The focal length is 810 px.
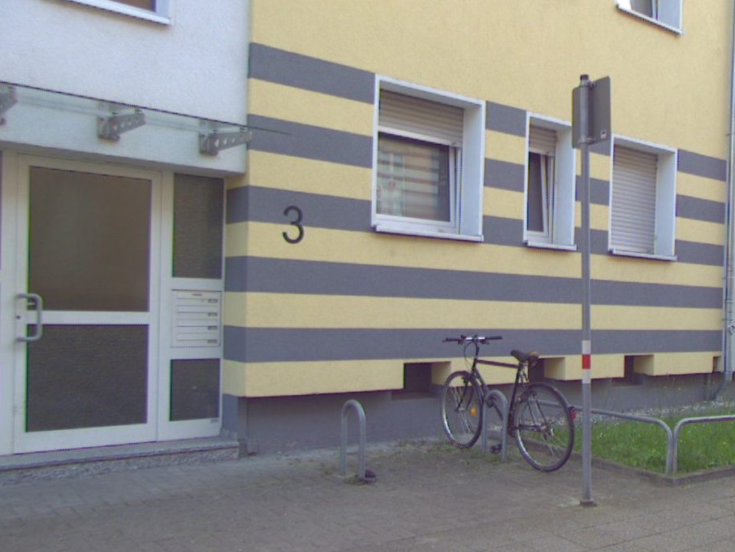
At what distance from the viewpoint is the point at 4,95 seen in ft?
19.6

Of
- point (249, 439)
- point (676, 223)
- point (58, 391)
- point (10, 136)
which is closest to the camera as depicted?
point (10, 136)

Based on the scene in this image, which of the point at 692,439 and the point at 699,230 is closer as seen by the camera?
the point at 692,439

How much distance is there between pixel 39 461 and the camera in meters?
6.05

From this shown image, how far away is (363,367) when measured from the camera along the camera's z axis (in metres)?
7.35

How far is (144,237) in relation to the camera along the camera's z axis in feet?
22.4

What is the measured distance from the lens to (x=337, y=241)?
7218 mm

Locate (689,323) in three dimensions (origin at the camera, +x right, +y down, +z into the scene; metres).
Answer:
(4.15, 0.57, 9.92)

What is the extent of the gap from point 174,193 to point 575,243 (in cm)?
422

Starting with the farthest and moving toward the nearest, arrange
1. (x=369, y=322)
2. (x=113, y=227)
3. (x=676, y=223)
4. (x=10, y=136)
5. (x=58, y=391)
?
(x=676, y=223), (x=113, y=227), (x=369, y=322), (x=58, y=391), (x=10, y=136)

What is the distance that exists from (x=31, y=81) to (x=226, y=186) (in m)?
1.66

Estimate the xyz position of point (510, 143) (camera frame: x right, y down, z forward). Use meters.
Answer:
(1.49, -1.32, 8.28)

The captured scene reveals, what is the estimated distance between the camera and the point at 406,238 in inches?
299

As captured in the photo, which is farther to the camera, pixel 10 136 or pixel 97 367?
pixel 97 367

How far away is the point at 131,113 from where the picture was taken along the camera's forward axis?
6.32m

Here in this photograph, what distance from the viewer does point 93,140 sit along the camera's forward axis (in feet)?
20.6

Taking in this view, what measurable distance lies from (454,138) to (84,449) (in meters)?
4.35

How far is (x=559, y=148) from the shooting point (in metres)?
8.98

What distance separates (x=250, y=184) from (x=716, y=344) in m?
6.73

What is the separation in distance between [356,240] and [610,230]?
11.1ft

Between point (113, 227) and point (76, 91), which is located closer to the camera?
point (76, 91)

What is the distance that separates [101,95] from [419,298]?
3117mm

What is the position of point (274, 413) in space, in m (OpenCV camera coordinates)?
(-0.76, 1.13, 7.04)
